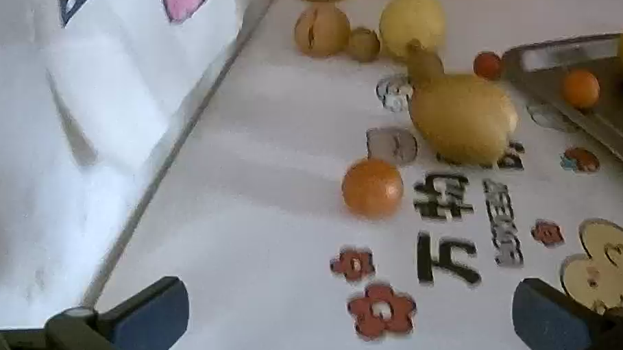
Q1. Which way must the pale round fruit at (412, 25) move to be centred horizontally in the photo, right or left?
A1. left

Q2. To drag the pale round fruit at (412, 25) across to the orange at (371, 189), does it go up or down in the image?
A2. down

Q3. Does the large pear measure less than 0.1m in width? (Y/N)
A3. Y

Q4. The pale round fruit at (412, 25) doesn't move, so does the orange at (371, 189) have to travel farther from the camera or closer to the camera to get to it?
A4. farther

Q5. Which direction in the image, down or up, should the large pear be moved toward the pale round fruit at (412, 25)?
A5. up

